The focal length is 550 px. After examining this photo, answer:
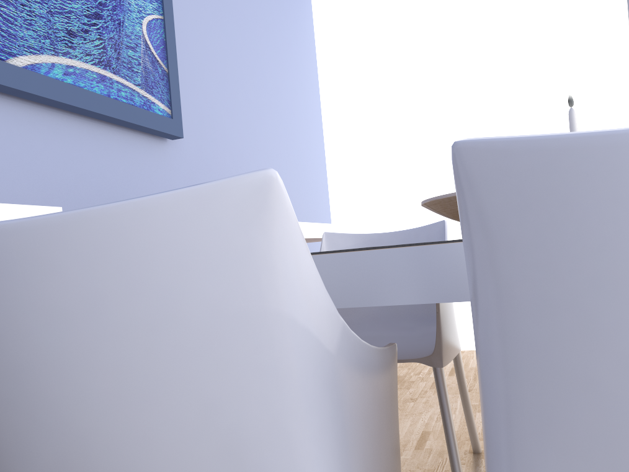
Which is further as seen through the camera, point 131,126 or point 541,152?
point 131,126

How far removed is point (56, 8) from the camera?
1.53 m

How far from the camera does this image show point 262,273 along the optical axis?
0.44 m

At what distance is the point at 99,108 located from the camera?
165cm

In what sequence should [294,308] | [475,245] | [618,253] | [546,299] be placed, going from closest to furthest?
[618,253] < [546,299] < [475,245] < [294,308]

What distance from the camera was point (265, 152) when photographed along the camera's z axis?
2932 mm

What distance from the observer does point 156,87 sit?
194cm

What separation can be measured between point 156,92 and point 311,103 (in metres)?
1.91

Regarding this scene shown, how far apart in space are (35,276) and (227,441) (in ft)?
0.68

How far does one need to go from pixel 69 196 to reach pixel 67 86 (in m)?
0.31

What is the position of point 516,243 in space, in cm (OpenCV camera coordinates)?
(14, 1, 37)

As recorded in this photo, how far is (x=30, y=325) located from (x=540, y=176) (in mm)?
412

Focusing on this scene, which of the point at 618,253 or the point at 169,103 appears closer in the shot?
the point at 618,253

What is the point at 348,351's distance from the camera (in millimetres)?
550

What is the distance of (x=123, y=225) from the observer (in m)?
0.43

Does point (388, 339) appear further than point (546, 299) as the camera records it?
Yes

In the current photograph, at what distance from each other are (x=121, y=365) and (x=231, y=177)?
18 cm

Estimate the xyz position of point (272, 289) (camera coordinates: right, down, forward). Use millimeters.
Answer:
(-35, 43, 449)

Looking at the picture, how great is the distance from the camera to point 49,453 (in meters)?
0.49

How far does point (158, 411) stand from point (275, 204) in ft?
0.65

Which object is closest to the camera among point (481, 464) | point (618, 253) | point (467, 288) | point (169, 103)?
point (618, 253)

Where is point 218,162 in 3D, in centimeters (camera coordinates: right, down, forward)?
(-43, -32, 244)

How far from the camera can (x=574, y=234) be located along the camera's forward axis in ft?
1.12
